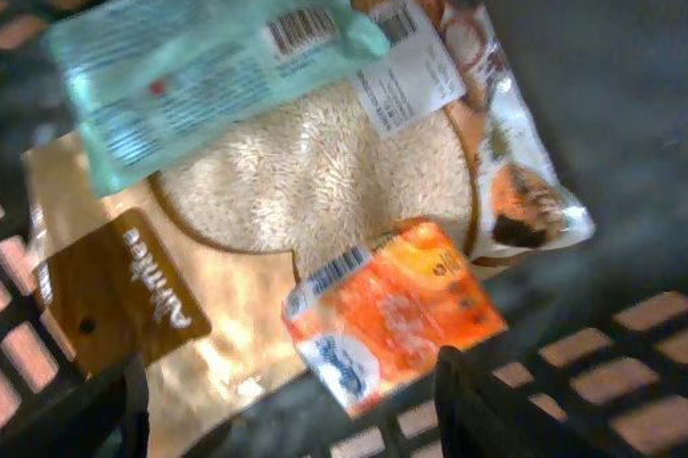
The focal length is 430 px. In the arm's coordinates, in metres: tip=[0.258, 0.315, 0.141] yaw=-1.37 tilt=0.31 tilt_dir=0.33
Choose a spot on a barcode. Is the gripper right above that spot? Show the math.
Barcode: at (302, 28)
Going straight down, the gripper lands at: (299, 261)
Gap right in the picture ≈ -0.001 m
Gap up in the picture ≈ 0.091 m
Picture right, in the arm's axes = (cos(yaw), sin(yaw)) = (cos(-1.37), sin(-1.37)) = (0.199, -0.980)
Picture up, in the arm's axes = (-sin(yaw), cos(yaw)) = (0.980, 0.199)
Move = gap right × picture right + gap up × picture up = -0.001 × (0.199, -0.980) + 0.091 × (0.980, 0.199) = (0.089, 0.019) m
New position = tip + move = (0.258, 0.315) + (0.089, 0.019) = (0.347, 0.334) m
Length of the move = √(0.089² + 0.019²) = 0.091 m
Lined up (within 0.02 m)? 0.091 ≥ 0.02, so no
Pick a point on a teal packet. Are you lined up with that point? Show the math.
Teal packet: at (241, 44)
Going straight down, the gripper lands at: (299, 261)
Gap right in the picture ≈ -0.022 m
Gap up in the picture ≈ 0.085 m
Picture right, in the arm's axes = (cos(yaw), sin(yaw)) = (cos(-1.37), sin(-1.37)) = (0.199, -0.980)
Picture up, in the arm's axes = (-sin(yaw), cos(yaw)) = (0.980, 0.199)
Move = gap right × picture right + gap up × picture up = -0.022 × (0.199, -0.980) + 0.085 × (0.980, 0.199) = (0.079, 0.038) m
New position = tip + move = (0.258, 0.315) + (0.079, 0.038) = (0.337, 0.353) m
Length of the move = √(0.079² + 0.038²) = 0.088 m
Lined up (within 0.02 m)? 0.088 ≥ 0.02, so no
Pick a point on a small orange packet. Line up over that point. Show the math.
Small orange packet: at (393, 303)
Going straight down, the gripper lands at: (299, 261)
Gap right in the picture ≈ 0.035 m
Gap up in the picture ≈ -0.007 m
Picture right, in the arm's axes = (cos(yaw), sin(yaw)) = (cos(-1.37), sin(-1.37)) = (0.199, -0.980)
Picture up, in the arm's axes = (-sin(yaw), cos(yaw)) = (0.980, 0.199)
Move = gap right × picture right + gap up × picture up = 0.035 × (0.199, -0.980) + (-0.007) × (0.980, 0.199) = (0.000, -0.036) m
New position = tip + move = (0.258, 0.315) + (0.000, -0.036) = (0.258, 0.279) m
Length of the move = √(0.000² + (-0.036)²) = 0.036 m
Lined up already (within 0.02 m)? 0.036 ≥ 0.02, so no
